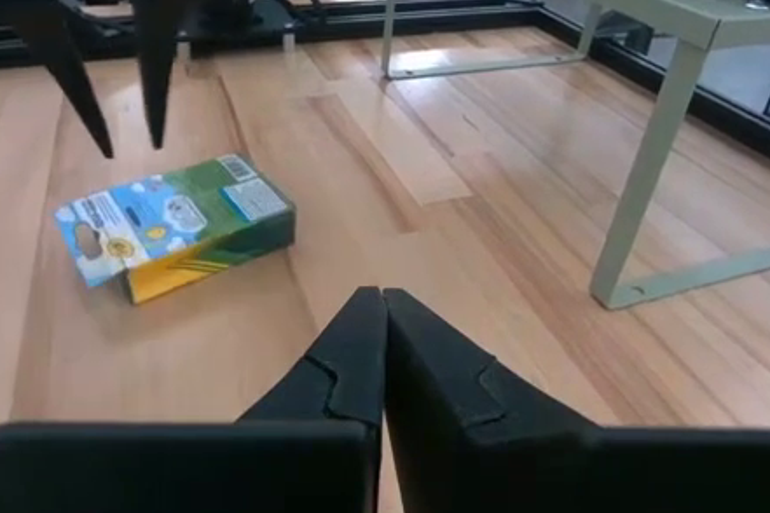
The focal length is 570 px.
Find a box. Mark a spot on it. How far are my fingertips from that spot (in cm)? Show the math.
Where the fingertips would meet: at (390, 310), depth ≈ 10.9 cm
Box: at (163, 229), depth ≈ 29.5 cm
Forward = object depth - fingertip depth = 29.5 - 10.9 = 18.6 cm
Right of the fingertips ≈ -10.1 cm
Down from the fingertips ≈ -1.1 cm
Distance = √(forward² + right² + down²) = √(18.6² + (-10.1)² + (-1.1)²) = 21.2 cm
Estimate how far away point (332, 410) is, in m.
0.06
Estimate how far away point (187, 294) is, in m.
0.30
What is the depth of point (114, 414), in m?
0.24
